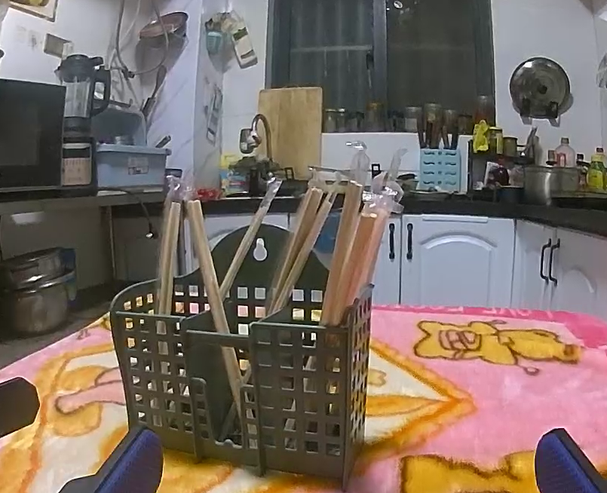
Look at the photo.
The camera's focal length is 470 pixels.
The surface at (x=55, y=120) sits one hundred centimetres from the camera.
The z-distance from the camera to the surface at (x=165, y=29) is one hundred ninety centimetres.
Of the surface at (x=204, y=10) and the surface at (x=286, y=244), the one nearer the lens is the surface at (x=286, y=244).
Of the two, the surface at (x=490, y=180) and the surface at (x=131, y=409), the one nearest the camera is the surface at (x=131, y=409).
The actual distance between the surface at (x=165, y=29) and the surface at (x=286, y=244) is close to one hundred ninety-six centimetres.
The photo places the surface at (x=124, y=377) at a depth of thirty-one centimetres.
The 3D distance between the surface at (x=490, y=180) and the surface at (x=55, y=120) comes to one hundred sixty-nine centimetres.
